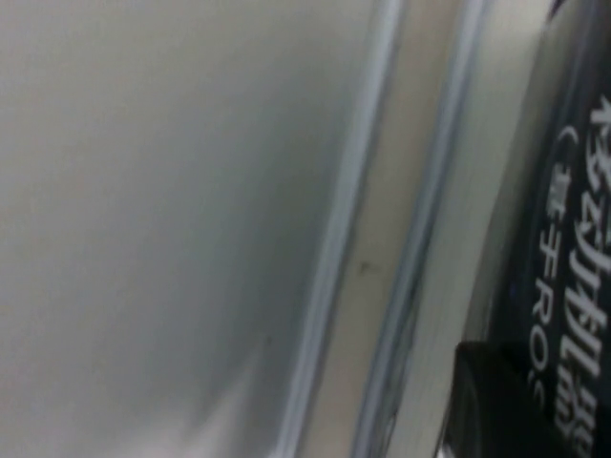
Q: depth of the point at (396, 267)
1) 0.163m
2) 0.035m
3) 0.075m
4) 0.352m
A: 1
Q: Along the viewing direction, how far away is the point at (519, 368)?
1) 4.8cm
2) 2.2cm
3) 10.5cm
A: 3
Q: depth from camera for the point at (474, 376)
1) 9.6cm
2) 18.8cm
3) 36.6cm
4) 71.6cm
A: 1
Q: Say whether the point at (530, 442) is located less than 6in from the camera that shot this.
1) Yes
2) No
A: 1
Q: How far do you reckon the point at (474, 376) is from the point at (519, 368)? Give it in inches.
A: 0.6in
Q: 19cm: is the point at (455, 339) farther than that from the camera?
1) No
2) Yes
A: 1
